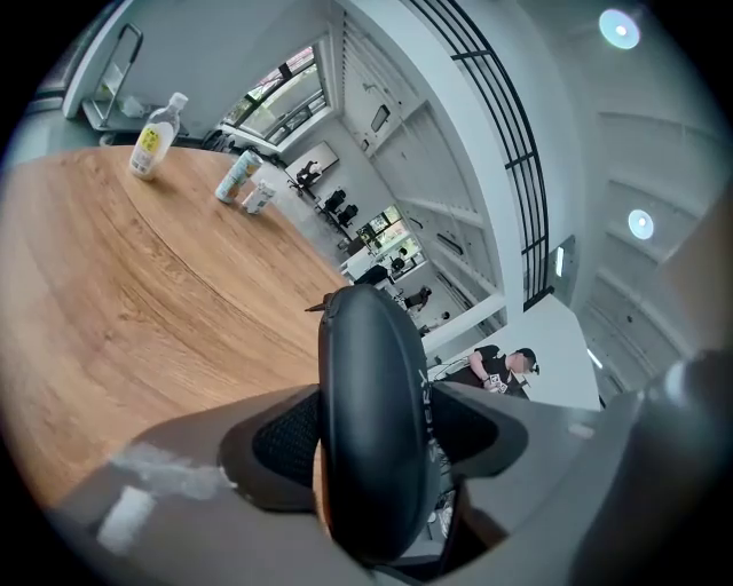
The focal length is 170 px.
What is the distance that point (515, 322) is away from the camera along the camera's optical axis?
2.905 metres

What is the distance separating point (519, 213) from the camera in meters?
1.960

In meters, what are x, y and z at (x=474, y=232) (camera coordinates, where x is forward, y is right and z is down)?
(2.697, 1.802, -1.133)

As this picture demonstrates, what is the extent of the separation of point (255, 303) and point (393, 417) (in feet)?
1.071

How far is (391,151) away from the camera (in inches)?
126.89

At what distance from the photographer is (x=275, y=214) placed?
56.5 cm

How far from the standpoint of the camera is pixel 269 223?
0.498 meters

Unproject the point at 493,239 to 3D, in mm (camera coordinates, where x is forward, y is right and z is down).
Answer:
(2086, 1694, -807)

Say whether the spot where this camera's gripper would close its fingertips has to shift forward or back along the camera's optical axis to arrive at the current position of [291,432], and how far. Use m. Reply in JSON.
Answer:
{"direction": "back", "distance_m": 0.038}

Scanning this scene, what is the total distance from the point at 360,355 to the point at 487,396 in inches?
2.97

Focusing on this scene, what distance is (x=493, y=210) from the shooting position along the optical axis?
5.754ft

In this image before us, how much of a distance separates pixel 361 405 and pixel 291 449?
1.78 inches

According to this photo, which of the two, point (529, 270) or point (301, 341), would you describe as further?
point (529, 270)

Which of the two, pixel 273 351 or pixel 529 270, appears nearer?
pixel 273 351

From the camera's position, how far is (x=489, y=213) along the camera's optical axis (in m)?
1.784

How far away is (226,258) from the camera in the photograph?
28.4 centimetres

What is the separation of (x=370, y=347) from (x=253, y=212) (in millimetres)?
555

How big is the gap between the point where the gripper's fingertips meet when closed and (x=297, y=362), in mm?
267

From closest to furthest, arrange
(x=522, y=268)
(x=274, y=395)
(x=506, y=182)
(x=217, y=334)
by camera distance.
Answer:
(x=274, y=395)
(x=217, y=334)
(x=506, y=182)
(x=522, y=268)

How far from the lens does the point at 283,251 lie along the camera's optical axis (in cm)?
49.1

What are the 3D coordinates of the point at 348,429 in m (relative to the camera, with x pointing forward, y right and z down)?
(0.085, -0.014, 0.076)

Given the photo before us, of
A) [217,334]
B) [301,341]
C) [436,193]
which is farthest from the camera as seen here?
[436,193]

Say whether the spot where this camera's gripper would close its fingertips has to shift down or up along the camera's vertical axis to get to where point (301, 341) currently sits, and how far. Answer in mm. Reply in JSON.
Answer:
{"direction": "down", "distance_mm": 44}

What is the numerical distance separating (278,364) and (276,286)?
191 millimetres

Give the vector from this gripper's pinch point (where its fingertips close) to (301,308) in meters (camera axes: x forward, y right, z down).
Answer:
(0.314, -0.188, -0.024)

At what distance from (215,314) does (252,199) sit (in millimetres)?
370

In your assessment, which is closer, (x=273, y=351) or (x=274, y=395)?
(x=274, y=395)
